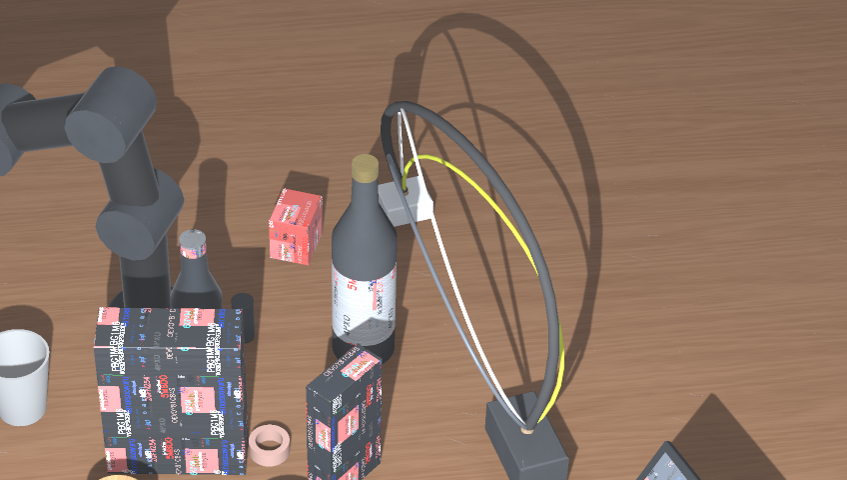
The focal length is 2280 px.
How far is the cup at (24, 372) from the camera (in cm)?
266.4
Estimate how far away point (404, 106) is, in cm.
270.4
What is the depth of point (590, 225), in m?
2.94
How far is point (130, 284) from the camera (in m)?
2.70
